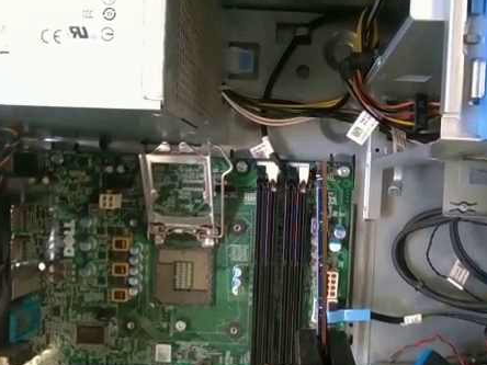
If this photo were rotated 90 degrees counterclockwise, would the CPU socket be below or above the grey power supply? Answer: above
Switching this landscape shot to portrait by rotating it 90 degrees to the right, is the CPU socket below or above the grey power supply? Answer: below
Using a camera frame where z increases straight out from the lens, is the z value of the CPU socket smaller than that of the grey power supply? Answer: no
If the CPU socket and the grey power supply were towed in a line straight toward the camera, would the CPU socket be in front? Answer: no
